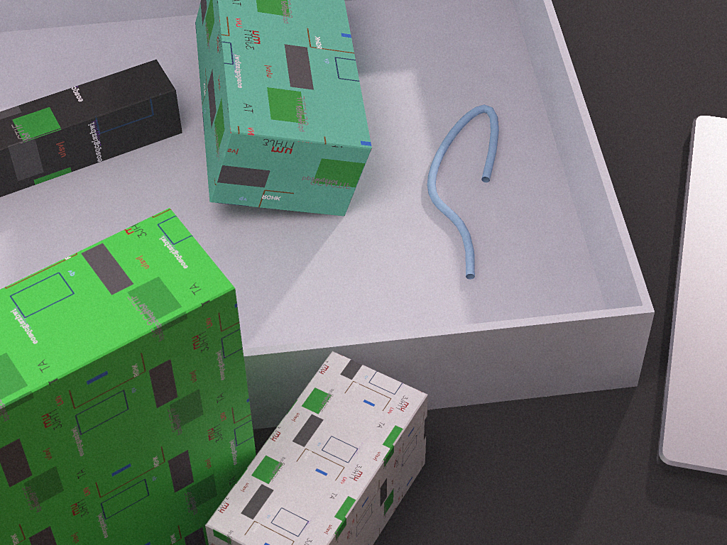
the box located at (281, 104) camera range (cm): 94.4
depth reading for the point at (412, 167) (cm): 101.7
real distance the point at (618, 147) to the point at (116, 441) (cm): 48.3
the point at (44, 128) camera range (cm): 98.5
the point at (714, 7) camera range (cm): 113.2
deeper of the point at (618, 147) and the point at (351, 507): point at (618, 147)
Euclidean the box located at (281, 104)–the point at (66, 98) (cm): 16.6
